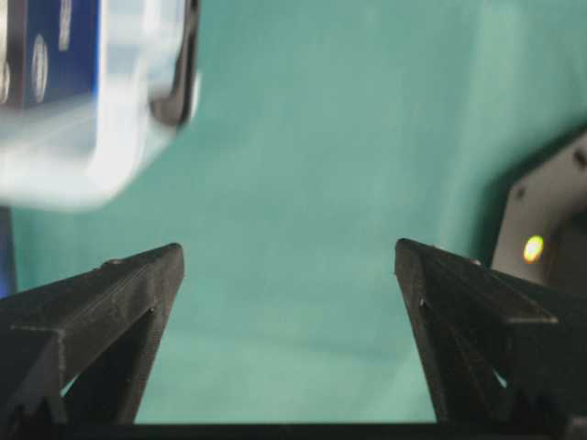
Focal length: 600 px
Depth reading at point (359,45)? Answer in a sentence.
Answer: From the viewpoint of this photo, point (359,45) is 36.1 cm away.
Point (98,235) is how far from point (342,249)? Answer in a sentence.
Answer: The direct distance between point (342,249) and point (98,235) works out to 16.4 cm.
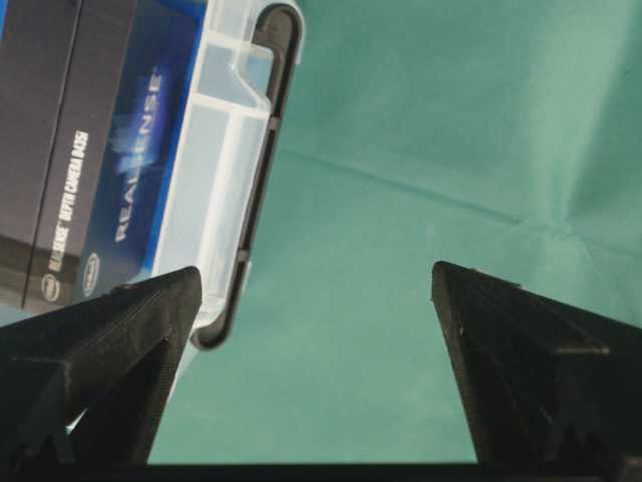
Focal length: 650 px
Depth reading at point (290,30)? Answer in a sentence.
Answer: From the viewpoint of this photo, point (290,30) is 27.4 cm away.
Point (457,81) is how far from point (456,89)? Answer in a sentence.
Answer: The direct distance between point (456,89) and point (457,81) works out to 0.4 cm.
